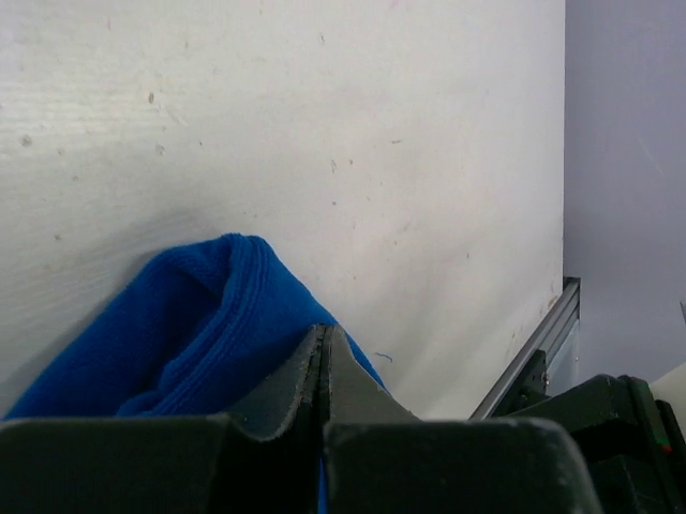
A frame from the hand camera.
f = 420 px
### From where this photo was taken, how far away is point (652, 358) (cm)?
Estimated at 65.3 cm.

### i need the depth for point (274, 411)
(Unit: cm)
7.5 cm, roughly.

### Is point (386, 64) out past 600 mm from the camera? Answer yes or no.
no

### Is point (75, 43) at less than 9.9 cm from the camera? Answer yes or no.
no

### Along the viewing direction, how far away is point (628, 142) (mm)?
It's 568 mm away.

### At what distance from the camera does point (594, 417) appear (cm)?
About 15.9 cm from the camera.

